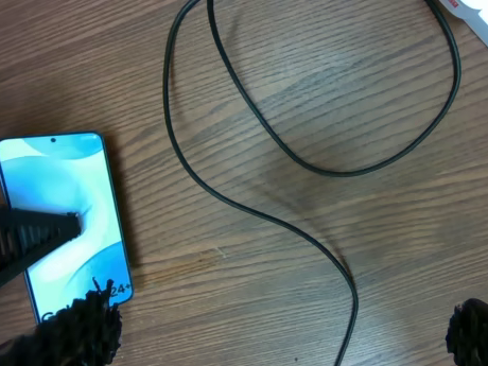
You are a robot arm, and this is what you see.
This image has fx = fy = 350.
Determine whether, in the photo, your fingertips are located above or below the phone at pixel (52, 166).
below
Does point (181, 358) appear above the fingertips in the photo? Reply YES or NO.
NO
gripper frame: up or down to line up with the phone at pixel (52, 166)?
down
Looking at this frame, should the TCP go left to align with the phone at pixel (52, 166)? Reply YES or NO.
YES
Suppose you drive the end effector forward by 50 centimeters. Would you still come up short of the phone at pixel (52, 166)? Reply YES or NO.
NO
